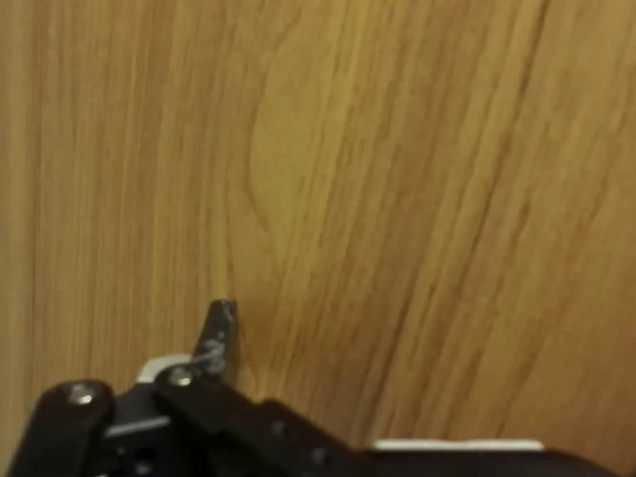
what depth is pixel (170,455) at
Give it in centimetres. Number only.
Answer:
11.2
How far does the camera sit from pixel (466,462) in centimetres? Number only.
Answer:
9.3
Let me know the depth of pixel (292,441). Give it in centimetres. Number only.
Answer:
8.8
Give me the direct distance from pixel (170,455) to pixel (118,107). Give it in centimetres. Number only.
Answer:
10.8
